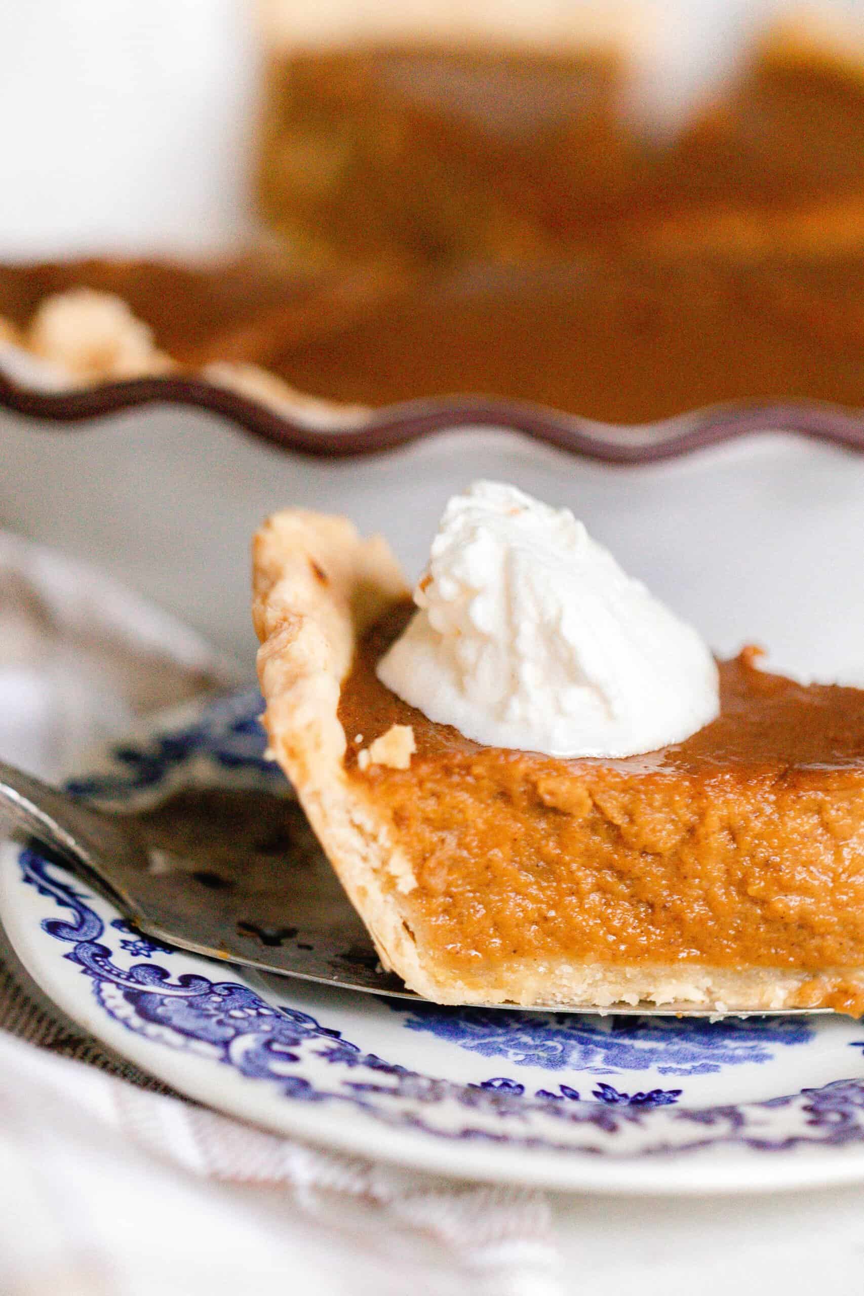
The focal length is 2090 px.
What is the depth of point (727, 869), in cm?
24.7
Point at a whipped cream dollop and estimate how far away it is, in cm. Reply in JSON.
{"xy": [544, 639], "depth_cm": 24.6}
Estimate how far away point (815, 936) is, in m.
0.248
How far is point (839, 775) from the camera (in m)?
0.245
